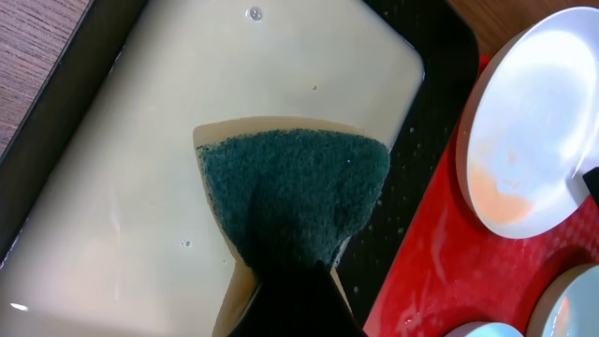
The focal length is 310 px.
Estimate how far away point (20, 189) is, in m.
0.12
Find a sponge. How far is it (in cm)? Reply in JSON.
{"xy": [294, 181], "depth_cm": 8.6}
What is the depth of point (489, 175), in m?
0.26
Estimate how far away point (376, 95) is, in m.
0.21
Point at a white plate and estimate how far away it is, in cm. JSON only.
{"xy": [527, 153], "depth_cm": 27.5}
